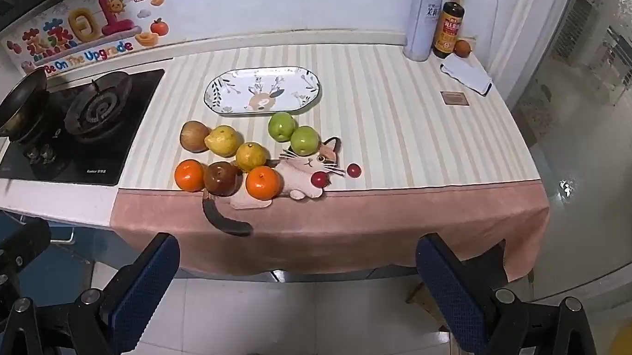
the oval plate long side (centimetres)	28.4
real distance the oval plate at (254, 90) to the gas stove at (80, 136) (centimetres)	53.9
estimated depth of the gas stove (centimetres)	65.6
the oval plate depth (centimetres)	69.6
